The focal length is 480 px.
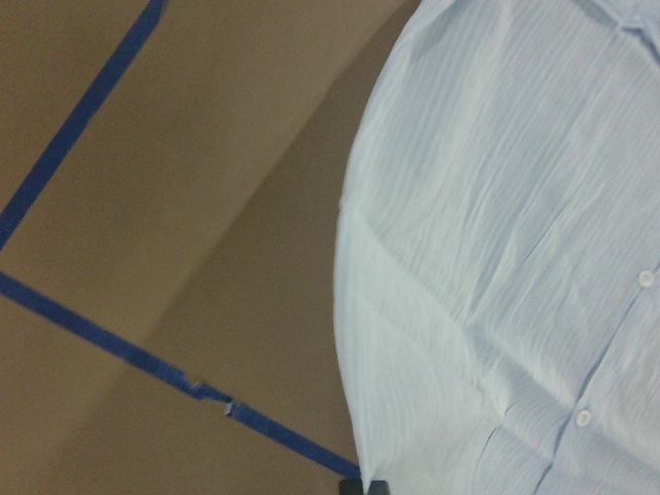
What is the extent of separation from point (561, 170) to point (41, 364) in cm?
31.5

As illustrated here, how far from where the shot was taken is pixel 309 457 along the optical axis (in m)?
0.290

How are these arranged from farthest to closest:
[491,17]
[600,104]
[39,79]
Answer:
[600,104], [491,17], [39,79]

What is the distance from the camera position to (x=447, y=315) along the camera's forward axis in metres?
0.271

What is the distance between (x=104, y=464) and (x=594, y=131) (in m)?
0.349

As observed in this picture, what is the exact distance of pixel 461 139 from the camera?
0.903 ft

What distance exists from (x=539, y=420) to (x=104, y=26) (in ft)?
1.082

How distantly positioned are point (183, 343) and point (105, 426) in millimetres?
60

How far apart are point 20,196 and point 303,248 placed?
0.495 feet

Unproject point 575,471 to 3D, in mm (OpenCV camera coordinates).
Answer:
(150, 135, 291)

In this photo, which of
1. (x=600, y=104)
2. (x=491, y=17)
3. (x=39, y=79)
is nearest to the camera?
(x=39, y=79)

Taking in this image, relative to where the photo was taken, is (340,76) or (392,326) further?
(340,76)

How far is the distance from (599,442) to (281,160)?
0.259 meters

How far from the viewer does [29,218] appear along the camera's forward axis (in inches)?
9.78

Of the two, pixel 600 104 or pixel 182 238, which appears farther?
pixel 600 104

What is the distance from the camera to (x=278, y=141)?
0.276 m

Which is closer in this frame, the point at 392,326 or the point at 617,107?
the point at 392,326

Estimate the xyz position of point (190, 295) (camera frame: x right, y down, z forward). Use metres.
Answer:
(-0.079, 0.025, 0.269)

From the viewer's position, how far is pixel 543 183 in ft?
0.945

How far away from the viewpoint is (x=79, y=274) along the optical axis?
25.6cm

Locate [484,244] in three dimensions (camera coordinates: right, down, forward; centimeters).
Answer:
(8.9, -0.3, 27.8)

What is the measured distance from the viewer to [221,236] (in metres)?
0.271

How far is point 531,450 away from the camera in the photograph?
0.284 m
